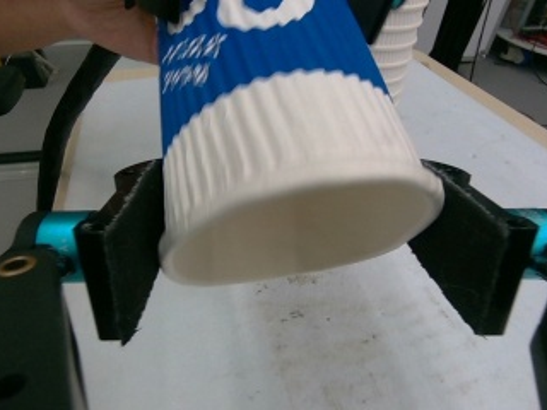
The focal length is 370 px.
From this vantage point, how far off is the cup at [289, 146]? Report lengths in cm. 7.4cm.
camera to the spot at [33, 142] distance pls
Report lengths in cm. 147.7cm.
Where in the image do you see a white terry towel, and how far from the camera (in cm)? I can't spot any white terry towel.
